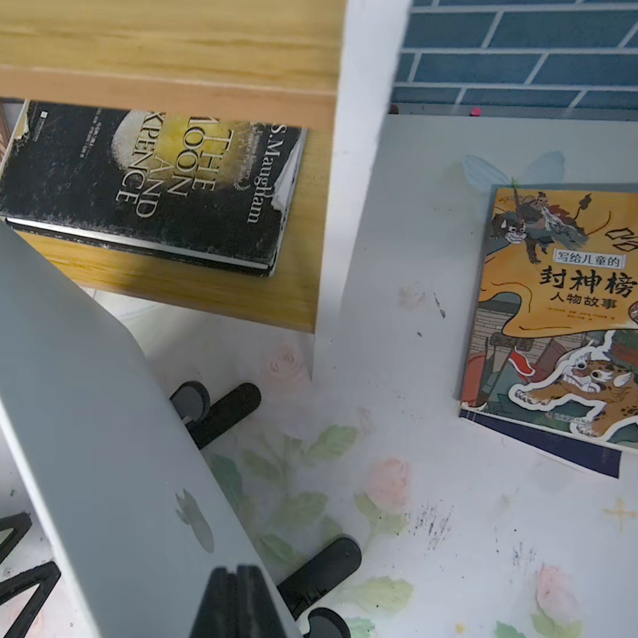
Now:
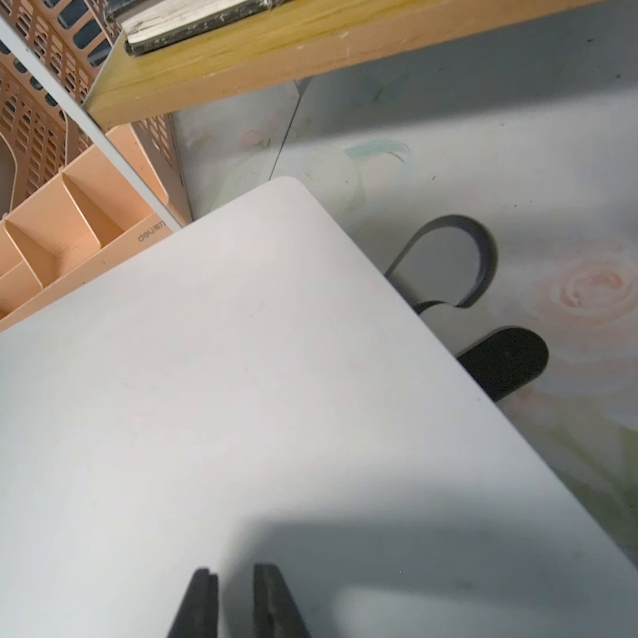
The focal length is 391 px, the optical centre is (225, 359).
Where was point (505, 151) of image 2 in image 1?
hidden
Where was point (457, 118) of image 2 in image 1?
hidden
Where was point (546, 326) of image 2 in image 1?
[260, 381]
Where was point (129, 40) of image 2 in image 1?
[9, 220]
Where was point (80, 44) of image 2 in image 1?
out of view
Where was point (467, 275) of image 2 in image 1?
[196, 410]
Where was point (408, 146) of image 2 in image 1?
hidden
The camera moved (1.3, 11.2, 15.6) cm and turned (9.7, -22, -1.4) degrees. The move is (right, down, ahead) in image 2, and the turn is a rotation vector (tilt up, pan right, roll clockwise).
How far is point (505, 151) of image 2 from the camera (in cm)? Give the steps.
Match in image 1: hidden, so can't triangulate
Estimated depth ≈ 27.1 cm
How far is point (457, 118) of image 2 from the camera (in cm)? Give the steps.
Match in image 1: hidden, so can't triangulate
Estimated depth ≈ 30.1 cm
